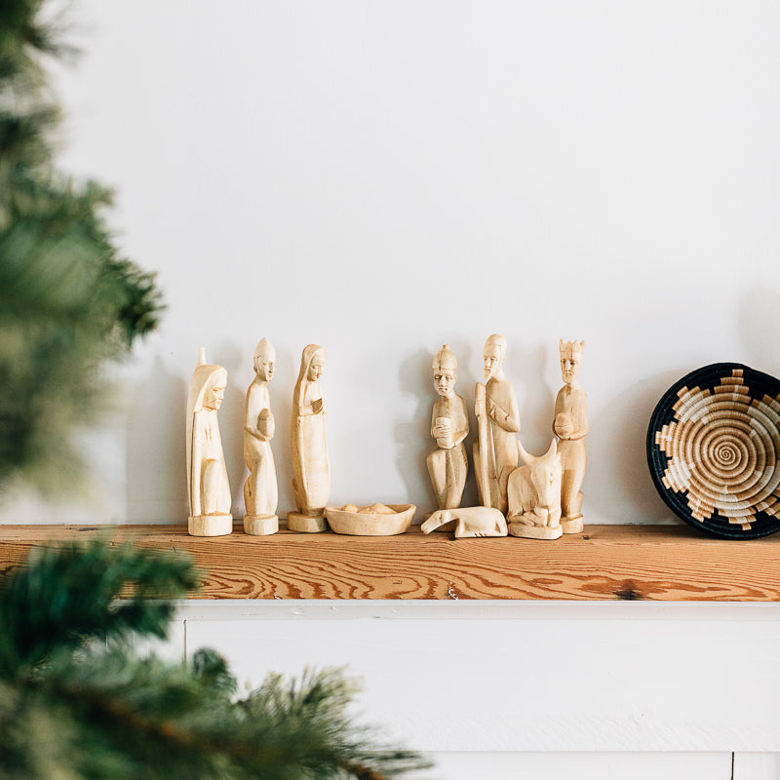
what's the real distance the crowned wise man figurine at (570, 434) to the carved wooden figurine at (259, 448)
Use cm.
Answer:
31.8
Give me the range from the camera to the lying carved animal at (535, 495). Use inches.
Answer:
42.8
